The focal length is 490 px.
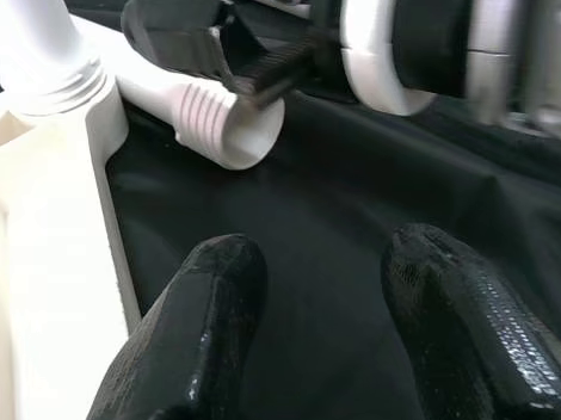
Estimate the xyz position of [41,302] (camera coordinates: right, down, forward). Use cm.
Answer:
(-9.5, 3.7, 19.1)

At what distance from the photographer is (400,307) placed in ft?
0.304

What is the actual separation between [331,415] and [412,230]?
8.3cm

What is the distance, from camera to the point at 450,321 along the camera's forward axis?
2.68 inches

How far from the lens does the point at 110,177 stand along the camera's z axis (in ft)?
0.832

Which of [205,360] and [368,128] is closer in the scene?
[205,360]

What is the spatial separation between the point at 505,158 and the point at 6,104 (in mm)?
246

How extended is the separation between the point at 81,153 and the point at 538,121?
198 millimetres

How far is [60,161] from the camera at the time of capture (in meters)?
0.235

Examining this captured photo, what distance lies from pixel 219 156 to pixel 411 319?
15.6 cm

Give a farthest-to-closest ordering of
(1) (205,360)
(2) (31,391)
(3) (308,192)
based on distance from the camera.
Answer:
(3) (308,192), (2) (31,391), (1) (205,360)

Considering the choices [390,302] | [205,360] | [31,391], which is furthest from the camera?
[31,391]

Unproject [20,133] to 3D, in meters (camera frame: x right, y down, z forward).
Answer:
(-0.125, -0.037, 0.233)

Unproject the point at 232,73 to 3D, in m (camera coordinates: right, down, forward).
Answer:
(-0.014, -0.041, 0.146)

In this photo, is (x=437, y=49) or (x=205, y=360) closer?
(x=205, y=360)

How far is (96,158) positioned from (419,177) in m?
0.160

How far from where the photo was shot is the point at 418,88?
124 mm

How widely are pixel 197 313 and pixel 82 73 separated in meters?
0.204

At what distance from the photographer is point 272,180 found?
241 millimetres

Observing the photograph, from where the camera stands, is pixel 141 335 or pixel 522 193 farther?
pixel 522 193

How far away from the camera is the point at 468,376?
0.062 meters

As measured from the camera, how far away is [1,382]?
170mm

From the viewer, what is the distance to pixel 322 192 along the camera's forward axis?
234mm
